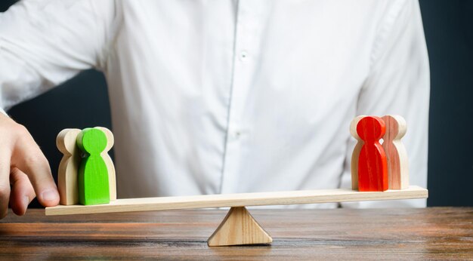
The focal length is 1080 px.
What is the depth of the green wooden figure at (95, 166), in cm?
76.0
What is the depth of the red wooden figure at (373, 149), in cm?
79.0
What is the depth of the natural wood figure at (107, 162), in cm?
77.2
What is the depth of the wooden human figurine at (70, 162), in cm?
76.4
